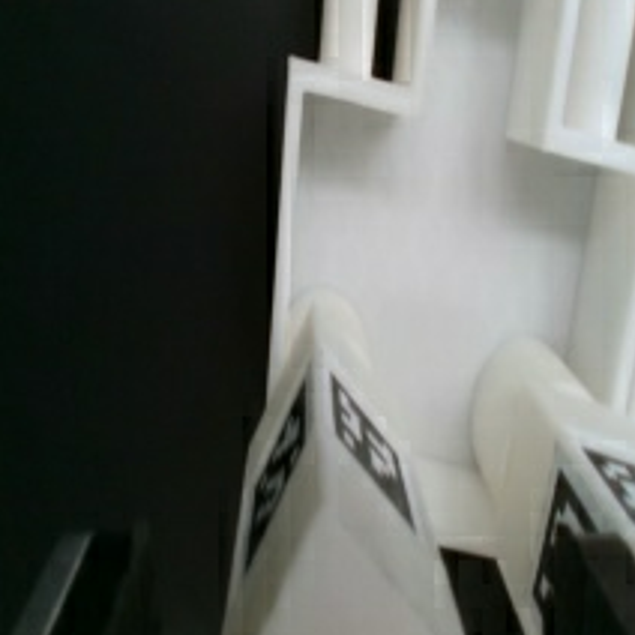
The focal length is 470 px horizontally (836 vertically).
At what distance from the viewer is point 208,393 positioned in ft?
0.525

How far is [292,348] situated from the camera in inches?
4.92

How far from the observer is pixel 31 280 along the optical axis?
0.154 metres

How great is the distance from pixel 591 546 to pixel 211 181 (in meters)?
0.116

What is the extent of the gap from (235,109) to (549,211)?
99 mm

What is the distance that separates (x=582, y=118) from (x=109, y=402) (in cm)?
15.3

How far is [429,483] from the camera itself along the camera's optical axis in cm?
14.9

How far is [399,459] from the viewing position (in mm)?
104

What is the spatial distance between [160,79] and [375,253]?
7.3 cm

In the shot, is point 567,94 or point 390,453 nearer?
point 390,453

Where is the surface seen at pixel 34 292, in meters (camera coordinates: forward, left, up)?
(0.154, 0.092, 0.005)

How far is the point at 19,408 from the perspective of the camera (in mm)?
160

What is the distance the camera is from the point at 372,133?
0.468ft

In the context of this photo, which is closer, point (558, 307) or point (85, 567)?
point (85, 567)

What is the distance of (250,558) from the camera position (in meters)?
0.089

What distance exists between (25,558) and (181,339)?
0.074 m

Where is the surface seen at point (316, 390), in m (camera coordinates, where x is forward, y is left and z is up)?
(0.095, 0.000, -0.008)

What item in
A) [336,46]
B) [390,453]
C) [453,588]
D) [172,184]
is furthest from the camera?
[453,588]

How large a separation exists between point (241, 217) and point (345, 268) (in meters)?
0.035

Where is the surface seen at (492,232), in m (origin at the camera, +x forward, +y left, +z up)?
(0.147, -0.054, 0.015)

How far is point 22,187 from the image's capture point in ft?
0.490

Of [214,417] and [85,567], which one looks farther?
[214,417]

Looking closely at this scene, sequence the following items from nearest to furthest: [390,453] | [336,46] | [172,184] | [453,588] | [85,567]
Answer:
[85,567]
[390,453]
[336,46]
[172,184]
[453,588]
